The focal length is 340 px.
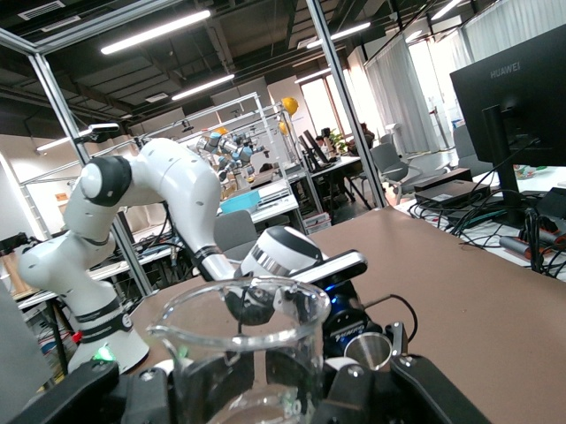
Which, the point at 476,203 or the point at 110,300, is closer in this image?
the point at 110,300

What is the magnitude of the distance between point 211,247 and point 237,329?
45.2 cm

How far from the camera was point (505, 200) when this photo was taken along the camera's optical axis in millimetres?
944

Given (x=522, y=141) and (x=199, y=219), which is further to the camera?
(x=522, y=141)

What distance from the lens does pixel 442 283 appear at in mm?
767

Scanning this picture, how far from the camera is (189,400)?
9.2cm

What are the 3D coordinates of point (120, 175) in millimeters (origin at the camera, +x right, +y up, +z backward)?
(-319, 74, -661)

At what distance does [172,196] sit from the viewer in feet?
2.012

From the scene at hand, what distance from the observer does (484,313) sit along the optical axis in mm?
622

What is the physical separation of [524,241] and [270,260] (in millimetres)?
655

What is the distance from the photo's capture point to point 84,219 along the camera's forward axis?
76.5cm

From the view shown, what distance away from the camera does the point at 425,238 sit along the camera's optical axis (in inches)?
41.33

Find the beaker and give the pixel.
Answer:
(241, 349)

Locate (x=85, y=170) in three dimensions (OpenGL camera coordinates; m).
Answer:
(-0.394, 0.086, -0.671)

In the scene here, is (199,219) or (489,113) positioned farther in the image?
(489,113)

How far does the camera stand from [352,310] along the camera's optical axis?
38.6cm

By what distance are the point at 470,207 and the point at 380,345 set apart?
0.894 metres
